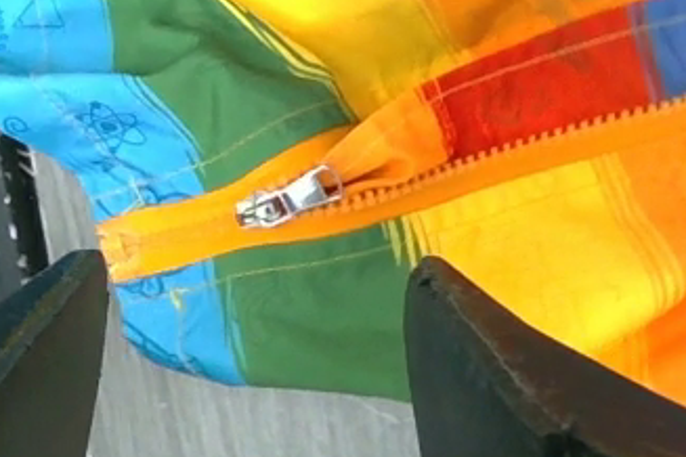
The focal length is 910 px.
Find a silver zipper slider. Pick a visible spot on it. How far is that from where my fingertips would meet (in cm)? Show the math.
Where the fingertips would meet: pixel (249, 274), depth ≈ 14.9 cm
Silver zipper slider: pixel (269, 206), depth ≈ 23.2 cm
Ahead = object depth - fingertip depth = 23.2 - 14.9 = 8.3 cm
Right of the fingertips ≈ 0.3 cm
Down from the fingertips ≈ -0.7 cm
Straight-line distance = sqrt(ahead^2 + right^2 + down^2) = sqrt(8.3^2 + 0.3^2 + (-0.7)^2) = 8.3 cm
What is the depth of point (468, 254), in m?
0.235
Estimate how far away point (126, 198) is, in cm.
25.4
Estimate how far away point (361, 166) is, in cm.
23.0
